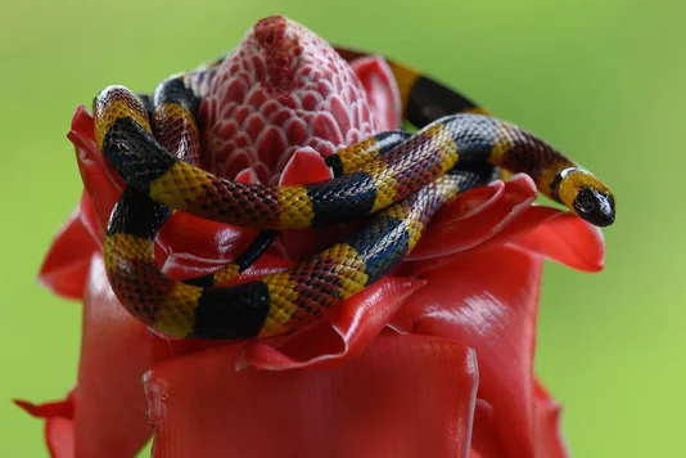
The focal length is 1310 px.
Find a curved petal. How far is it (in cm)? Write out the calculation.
Position in the image: (334, 329)
Edges: (240, 366), (424, 283)
Size in the image = sqrt((424 - 240)**2 + (366 - 283)**2) = 202 px
Physical size ~ 3.8 cm
Distance from the camera = focal length * physical size / size in the image = 1310 * 3.8 / 202 = 24.6 cm
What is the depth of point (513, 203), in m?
0.265
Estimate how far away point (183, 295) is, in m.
0.243
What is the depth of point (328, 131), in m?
0.276
